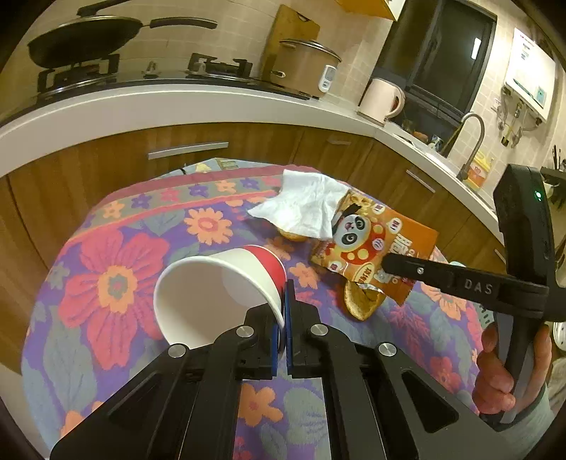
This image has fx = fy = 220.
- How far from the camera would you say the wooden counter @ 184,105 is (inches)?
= 9.4
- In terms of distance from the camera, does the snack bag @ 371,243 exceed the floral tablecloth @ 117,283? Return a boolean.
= true
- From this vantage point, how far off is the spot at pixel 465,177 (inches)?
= 32.5
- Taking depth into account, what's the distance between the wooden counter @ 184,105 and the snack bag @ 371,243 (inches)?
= 11.4
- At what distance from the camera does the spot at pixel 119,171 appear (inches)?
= 9.1
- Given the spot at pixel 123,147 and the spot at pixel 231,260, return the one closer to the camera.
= spot at pixel 231,260
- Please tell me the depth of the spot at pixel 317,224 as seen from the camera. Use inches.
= 8.8
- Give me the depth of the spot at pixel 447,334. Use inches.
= 7.9
